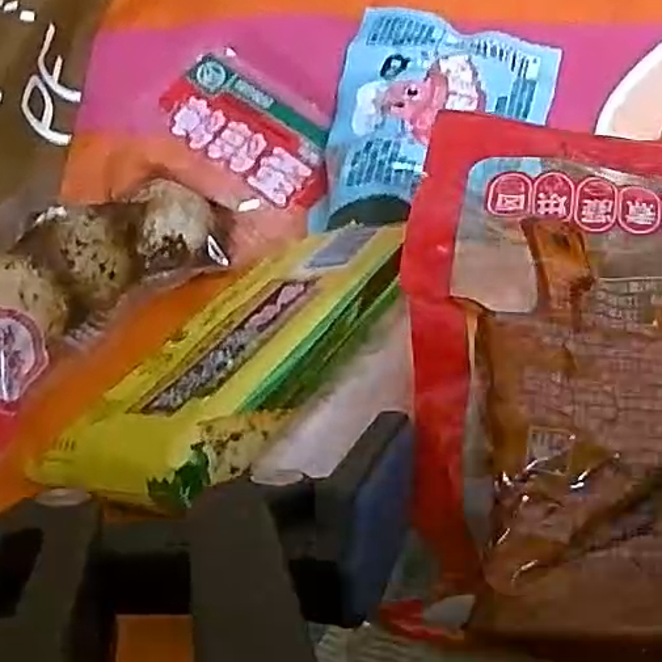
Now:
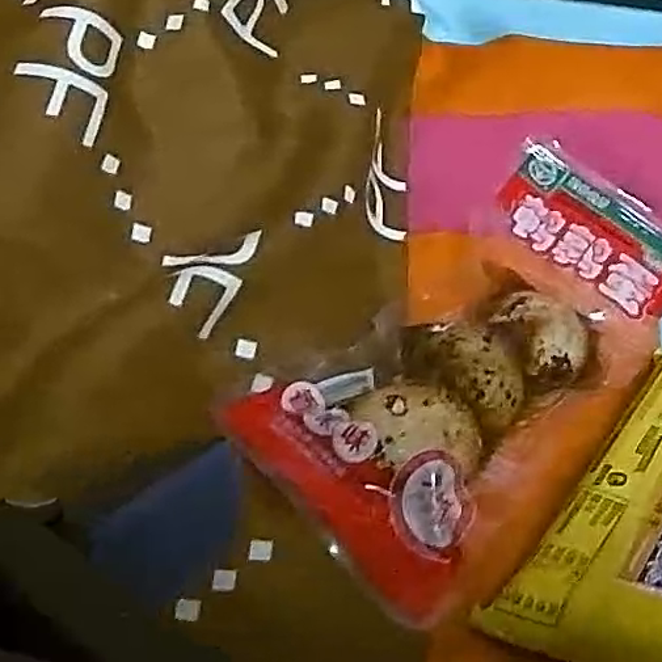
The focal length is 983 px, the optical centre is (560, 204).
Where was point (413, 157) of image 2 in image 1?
[92, 70]
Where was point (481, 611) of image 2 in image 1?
[31, 458]
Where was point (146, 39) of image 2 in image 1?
out of view
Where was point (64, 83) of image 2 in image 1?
out of view
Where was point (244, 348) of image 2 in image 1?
out of view
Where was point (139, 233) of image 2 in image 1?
out of view
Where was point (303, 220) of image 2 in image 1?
out of view
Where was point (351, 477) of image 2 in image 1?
out of view
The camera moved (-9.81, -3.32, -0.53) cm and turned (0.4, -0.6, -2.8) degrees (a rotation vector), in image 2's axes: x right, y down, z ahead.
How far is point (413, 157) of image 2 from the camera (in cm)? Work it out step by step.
Same point in image 1: (92, 70)
Lens distortion: too large to triangulate
Estimated depth ~ 28.8 cm
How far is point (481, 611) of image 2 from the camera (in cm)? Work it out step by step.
Same point in image 1: (31, 458)
Lens distortion: too large to triangulate
Estimated depth ~ 18.8 cm
